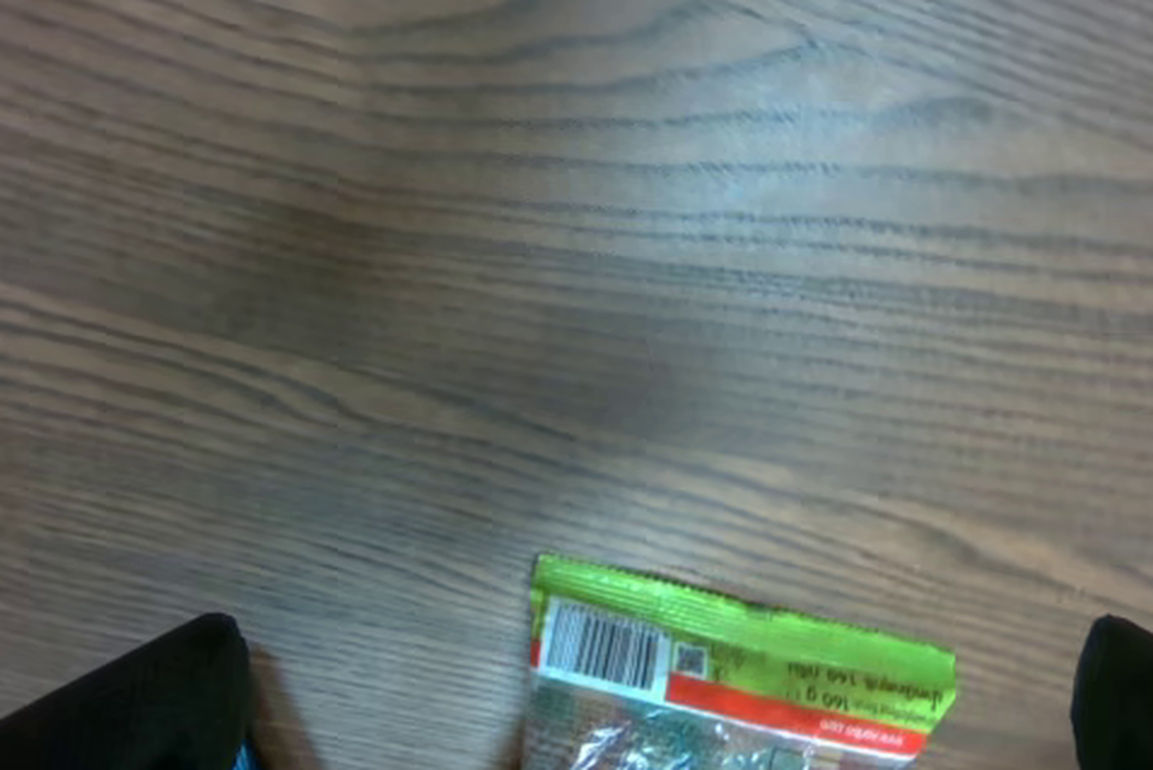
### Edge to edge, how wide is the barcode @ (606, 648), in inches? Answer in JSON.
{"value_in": 0.7}

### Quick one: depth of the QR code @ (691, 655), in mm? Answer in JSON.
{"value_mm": 236}

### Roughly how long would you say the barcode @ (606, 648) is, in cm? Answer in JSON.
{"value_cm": 3.3}

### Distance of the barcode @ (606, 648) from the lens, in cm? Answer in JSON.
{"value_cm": 22.9}

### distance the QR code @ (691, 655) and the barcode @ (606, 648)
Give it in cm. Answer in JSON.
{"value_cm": 2.7}

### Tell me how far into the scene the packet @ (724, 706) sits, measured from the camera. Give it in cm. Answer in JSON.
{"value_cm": 23.0}

